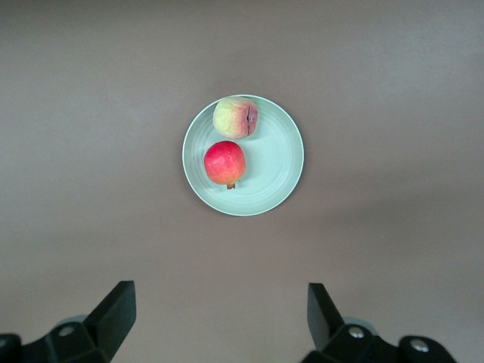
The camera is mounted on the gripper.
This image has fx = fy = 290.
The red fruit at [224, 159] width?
7.2 cm
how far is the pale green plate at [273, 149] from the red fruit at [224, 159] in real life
11.9 cm
